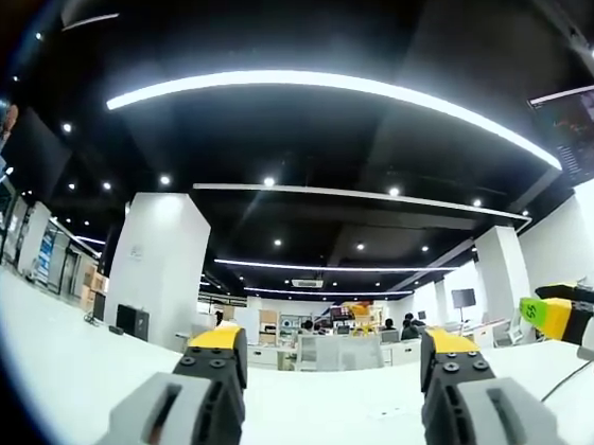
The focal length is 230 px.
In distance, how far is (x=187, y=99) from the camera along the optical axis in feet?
7.053

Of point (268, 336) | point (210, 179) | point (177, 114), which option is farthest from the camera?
point (210, 179)

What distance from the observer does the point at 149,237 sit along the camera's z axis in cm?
252.8

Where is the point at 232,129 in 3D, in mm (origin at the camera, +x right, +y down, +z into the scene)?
(-847, -1166, 2608)

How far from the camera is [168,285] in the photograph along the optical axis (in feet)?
7.865

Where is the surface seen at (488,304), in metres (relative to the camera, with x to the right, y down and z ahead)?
(3.586, 1.609, 2.896)

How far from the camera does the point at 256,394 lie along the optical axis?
46.2 centimetres

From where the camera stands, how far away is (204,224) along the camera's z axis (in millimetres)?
3468

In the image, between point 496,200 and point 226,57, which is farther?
point 496,200

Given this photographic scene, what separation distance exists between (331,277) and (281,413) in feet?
18.691

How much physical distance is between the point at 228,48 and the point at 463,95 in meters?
2.501

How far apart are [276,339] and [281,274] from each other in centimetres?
305.2

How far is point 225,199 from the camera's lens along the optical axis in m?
3.687

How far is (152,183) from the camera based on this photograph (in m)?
3.143

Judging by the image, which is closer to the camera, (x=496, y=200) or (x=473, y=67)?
(x=473, y=67)

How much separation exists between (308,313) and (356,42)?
230.24 inches

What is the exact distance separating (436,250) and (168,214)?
5.883 metres

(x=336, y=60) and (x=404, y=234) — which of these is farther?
(x=404, y=234)

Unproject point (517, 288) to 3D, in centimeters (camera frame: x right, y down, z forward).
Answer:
(383.6, 120.9, 238.1)

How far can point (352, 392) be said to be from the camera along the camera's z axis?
490mm

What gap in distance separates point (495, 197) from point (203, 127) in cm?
501.1

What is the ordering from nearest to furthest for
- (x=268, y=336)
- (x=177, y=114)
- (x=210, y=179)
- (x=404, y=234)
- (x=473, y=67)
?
(x=473, y=67)
(x=177, y=114)
(x=268, y=336)
(x=210, y=179)
(x=404, y=234)

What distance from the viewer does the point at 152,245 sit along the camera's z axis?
8.160ft
